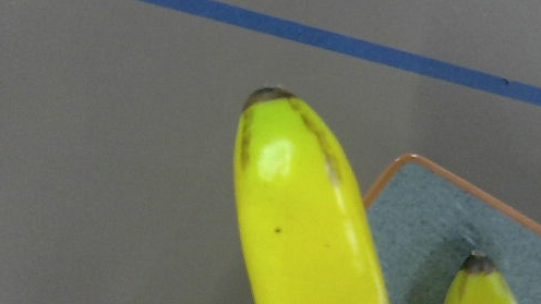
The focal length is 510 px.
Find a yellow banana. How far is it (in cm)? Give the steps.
Position in the image: (312, 263)
Edges: (249, 273), (373, 249)
Apparent span = √((373 − 249)² + (273 − 249)²) = 126 px
Real span ≈ 3.5 cm
Distance = focal length × real span / apparent span = 510 × 3.5 / 126 = 14.2 cm
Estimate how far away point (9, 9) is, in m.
0.25
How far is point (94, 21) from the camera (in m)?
0.25
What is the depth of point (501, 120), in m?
0.28
